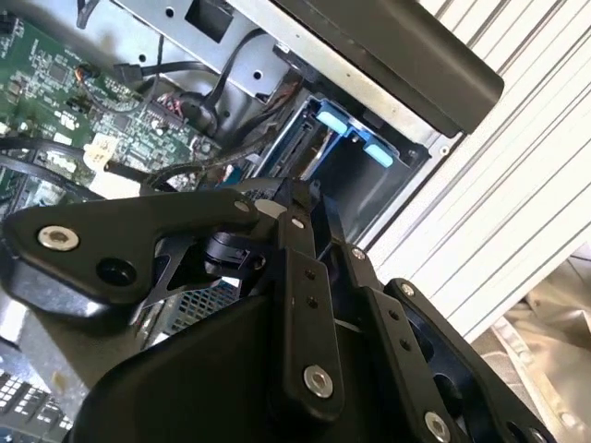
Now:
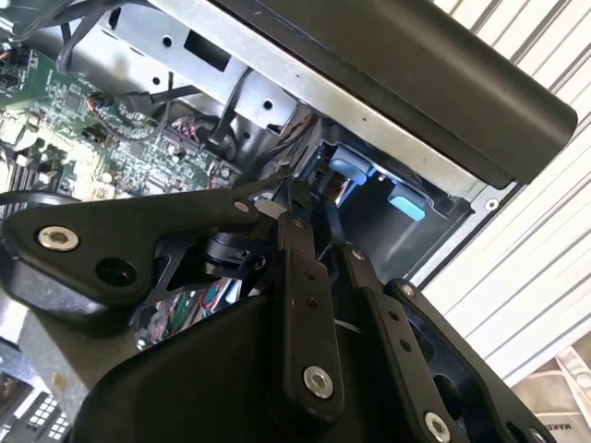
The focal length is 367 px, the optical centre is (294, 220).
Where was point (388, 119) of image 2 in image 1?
[366, 76]
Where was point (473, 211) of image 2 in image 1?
[430, 156]
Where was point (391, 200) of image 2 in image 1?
[366, 149]
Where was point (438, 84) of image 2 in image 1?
[405, 49]
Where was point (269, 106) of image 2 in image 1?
[258, 76]
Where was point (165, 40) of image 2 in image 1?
[168, 11]
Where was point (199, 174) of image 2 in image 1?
[180, 149]
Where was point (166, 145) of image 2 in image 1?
[150, 119]
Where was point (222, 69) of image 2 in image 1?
[218, 41]
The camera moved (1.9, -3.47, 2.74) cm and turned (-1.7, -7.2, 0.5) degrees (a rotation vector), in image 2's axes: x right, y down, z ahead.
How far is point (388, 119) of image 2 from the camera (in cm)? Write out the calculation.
Same point in image 1: (366, 76)
Lens distortion: small
Without the rotation = (366, 76) rotated by (1.7, 7.2, -0.5) degrees = (415, 57)
Shift in y = 57 − 119 = -62 px
Pixels from centre = 57 − 220 = -163 px
Depth = (focal length × move down − pixels from centre × move ahead) ÷ shift = (367 × (-3.47) − (-163) × 2.74) ÷ (-62) = (-1273.49 − (-446.62)) ÷ (-62) = -826.87 ÷ (-62) = 13.3 cm
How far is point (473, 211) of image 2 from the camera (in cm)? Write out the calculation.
Same point in image 1: (430, 156)
Lens distortion: small
Without the rotation = (430, 156) rotated by (1.7, 7.2, -0.5) degrees = (486, 139)
Shift in y = 139 − 211 = -72 px
Pixels from centre = 139 − 220 = -81 px
Depth = (focal length × move down − pixels from centre × move ahead) ÷ shift = (367 × (-3.47) − (-81) × 2.74) ÷ (-72) = (-1273.49 − (-221.94)) ÷ (-72) = -1051.55 ÷ (-72) = 14.6 cm
